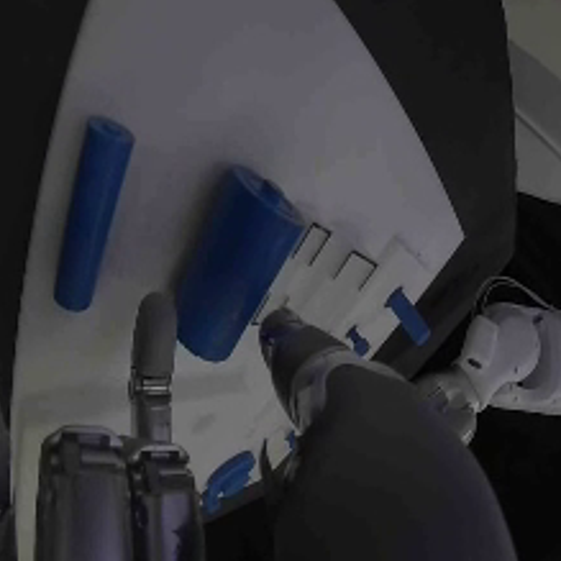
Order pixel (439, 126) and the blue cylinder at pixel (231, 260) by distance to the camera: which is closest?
the blue cylinder at pixel (231, 260)
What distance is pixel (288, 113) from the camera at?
141 millimeters
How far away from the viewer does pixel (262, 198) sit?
124 millimeters
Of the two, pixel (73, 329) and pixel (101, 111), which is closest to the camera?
pixel (101, 111)
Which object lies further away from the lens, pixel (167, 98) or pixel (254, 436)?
pixel (254, 436)
